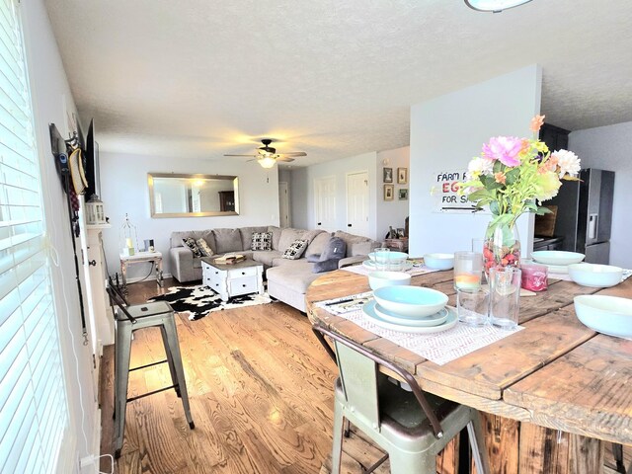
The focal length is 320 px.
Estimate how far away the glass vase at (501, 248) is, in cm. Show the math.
Opposite edges: (488, 226), (487, 276)
Real size ≈ 18.9 cm
Size in pixels = √((488 - 487)² + (276 - 226)²) = 50 px
Distance from the camera = focal length · real size / size in pixels = 320 · 18.9 / 50 = 121.0 cm
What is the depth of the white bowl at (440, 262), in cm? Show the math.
Opposite edges: (423, 261), (454, 261)
Real size ≈ 17.1 cm
Size in pixels = 454 - 423 = 31 px
Distance from the camera = focal length · real size / size in pixels = 320 · 17.1 / 31 = 176.5 cm
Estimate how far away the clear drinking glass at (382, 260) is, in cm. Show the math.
Opposite edges: (381, 247), (381, 270)
Real size ≈ 12.8 cm
Size in pixels = 270 - 247 = 23 px
Distance from the camera = focal length · real size / size in pixels = 320 · 12.8 / 23 = 178.1 cm
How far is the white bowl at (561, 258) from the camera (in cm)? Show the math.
Opposite edges: (531, 256), (584, 258)
Real size ≈ 28.9 cm
Size in pixels = √((584 - 531)² + (258 - 256)²) = 53 px
Distance from the camera = focal length · real size / size in pixels = 320 · 28.9 / 53 = 174.5 cm
